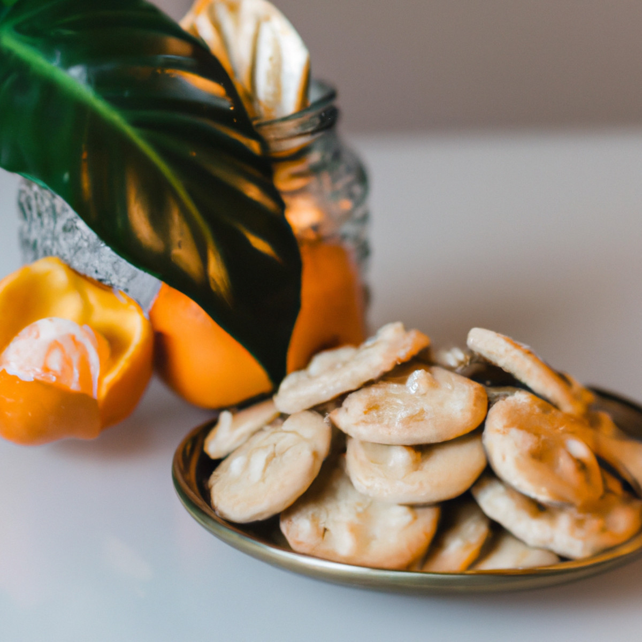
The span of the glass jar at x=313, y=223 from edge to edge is 4.9 inches.
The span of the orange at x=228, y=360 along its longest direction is 3.1 inches.
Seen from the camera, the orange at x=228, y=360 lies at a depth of 15.5 inches.
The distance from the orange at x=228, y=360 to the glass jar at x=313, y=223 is 2.4 inches.
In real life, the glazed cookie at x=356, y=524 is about 1.7 inches long.
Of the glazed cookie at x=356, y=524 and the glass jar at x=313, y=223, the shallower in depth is the glazed cookie.
